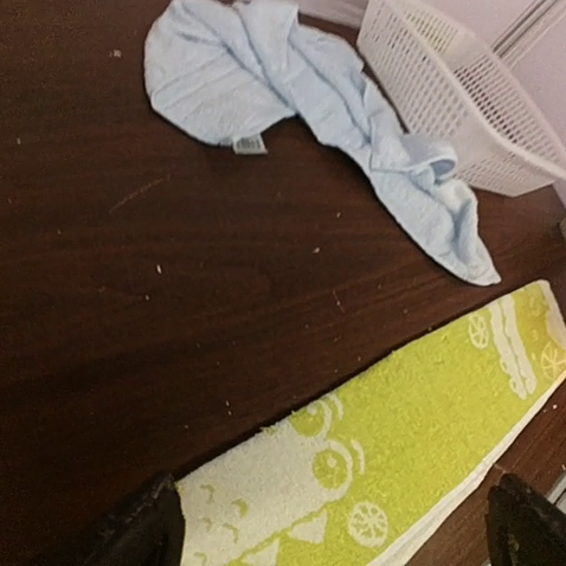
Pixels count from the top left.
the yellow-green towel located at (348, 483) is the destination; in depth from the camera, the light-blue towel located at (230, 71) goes closer
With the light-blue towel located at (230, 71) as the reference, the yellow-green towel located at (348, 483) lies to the right in the picture.
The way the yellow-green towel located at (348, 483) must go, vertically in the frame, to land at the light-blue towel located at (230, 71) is up.
